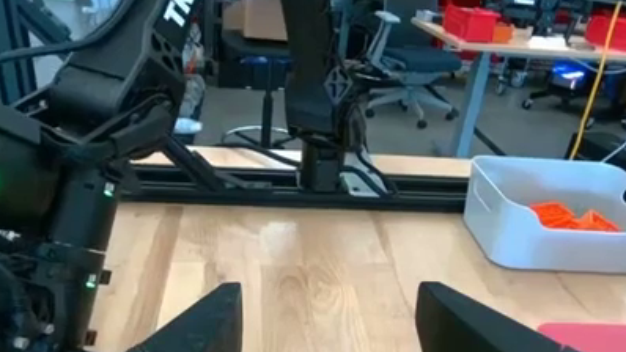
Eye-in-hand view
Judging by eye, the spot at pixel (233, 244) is 544 millimeters from the camera.
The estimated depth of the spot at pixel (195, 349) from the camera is 71 millimeters.
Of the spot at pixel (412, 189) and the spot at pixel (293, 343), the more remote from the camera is the spot at pixel (412, 189).
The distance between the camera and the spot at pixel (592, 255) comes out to 541 millimeters.
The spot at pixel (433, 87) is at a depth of 3800 millimeters.
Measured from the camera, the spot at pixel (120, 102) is 287 millimeters away.
